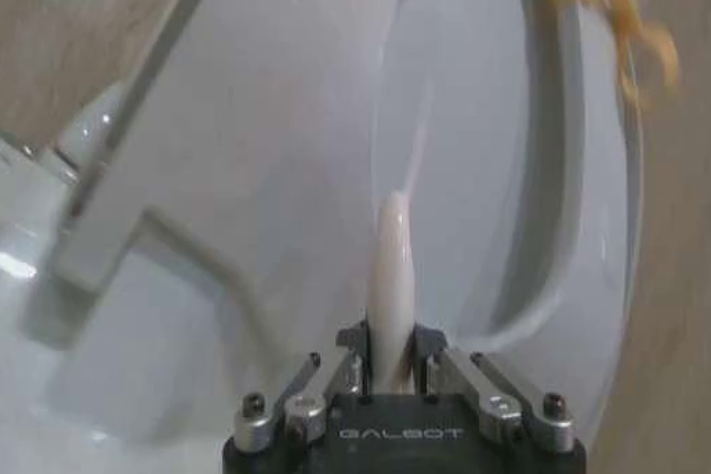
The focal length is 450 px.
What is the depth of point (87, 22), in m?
0.471
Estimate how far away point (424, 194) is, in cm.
35.0
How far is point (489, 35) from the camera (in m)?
0.393
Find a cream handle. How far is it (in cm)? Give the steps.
Position in the image: (394, 259)
Endpoints: (369, 292), (414, 292)
Apparent span = 414 - 369 = 45 px
True span ~ 1.9 cm
Depth = focal length * true span / apparent span = 450 * 1.9 / 45 = 19.0 cm
